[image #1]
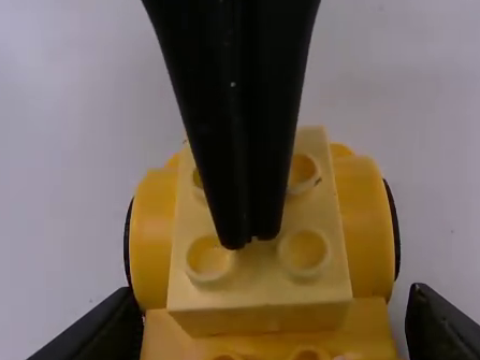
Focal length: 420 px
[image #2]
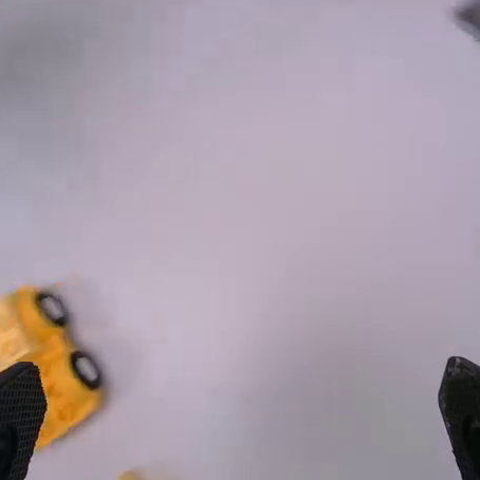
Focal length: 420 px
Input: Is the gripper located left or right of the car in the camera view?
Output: right
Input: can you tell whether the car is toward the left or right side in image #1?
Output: right
